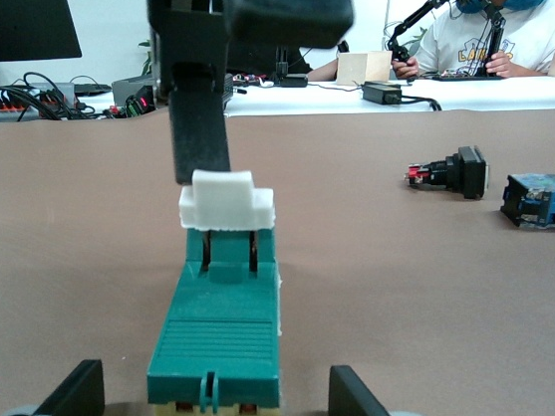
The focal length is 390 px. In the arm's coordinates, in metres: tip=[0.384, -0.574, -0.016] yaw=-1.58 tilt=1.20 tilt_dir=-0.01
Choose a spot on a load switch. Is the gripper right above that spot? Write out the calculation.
Load switch: pixel (217, 342)
Where the gripper would land: (219, 382)
Gap right in the image ≈ 0.002 m
Gap up in the image ≈ -0.015 m (measured parallel to the ground, though from here the point appears above the landing spot)
Image right, in the arm's axes = (cos(yaw), sin(yaw)) = (cos(-1.58), sin(-1.58)) = (-0.009, -1.000)
Image up, in the arm's axes = (-sin(yaw), cos(yaw)) = (1.000, -0.009)
Move = gap right × image right + gap up × image up = 0.002 × (-0.009, -1.000) + (-0.015) × (1.000, -0.009) = (-0.015, -0.002) m
Target = tip + move = (0.384, -0.574) + (-0.015, -0.002) = (0.369, -0.576) m
Length of the move = √((-0.015)² + (-0.002)²) = 0.015 m
Lined up (within 0.02 m)? 0.015 < 0.02, so yes
